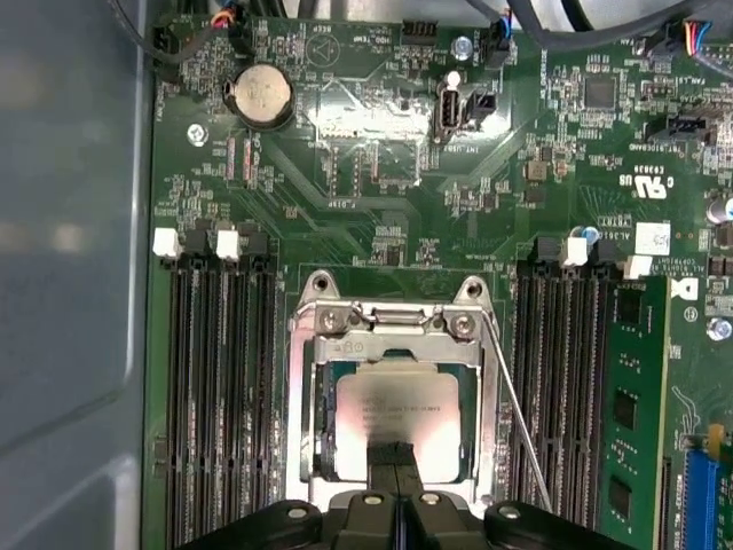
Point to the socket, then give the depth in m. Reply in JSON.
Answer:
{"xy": [395, 323], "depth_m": 0.160}

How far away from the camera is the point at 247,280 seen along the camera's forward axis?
6.34 inches

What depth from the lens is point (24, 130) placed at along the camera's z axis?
0.347ft

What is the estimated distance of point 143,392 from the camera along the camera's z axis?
163 millimetres

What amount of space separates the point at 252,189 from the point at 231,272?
31mm

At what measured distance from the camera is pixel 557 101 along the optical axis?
16.6 cm

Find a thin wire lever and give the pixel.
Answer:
(523, 429)

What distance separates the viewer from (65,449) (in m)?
0.12

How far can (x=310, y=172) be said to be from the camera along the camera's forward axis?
0.17m

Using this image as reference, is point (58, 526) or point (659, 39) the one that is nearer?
point (58, 526)

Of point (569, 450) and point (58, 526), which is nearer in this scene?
point (58, 526)

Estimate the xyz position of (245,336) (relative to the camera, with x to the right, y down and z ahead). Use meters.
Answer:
(-0.042, 0.020, 0.162)

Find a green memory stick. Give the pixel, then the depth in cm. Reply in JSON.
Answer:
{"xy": [625, 434], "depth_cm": 15.0}

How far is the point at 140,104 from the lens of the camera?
0.16 m

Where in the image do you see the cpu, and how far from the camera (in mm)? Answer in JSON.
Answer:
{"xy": [395, 395], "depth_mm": 157}

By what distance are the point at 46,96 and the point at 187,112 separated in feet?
0.18

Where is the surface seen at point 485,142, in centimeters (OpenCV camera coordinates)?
(4.4, -5.0, 16.5)

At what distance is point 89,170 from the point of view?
132 mm

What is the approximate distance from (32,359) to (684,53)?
0.23 m

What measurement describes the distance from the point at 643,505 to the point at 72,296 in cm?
18.2
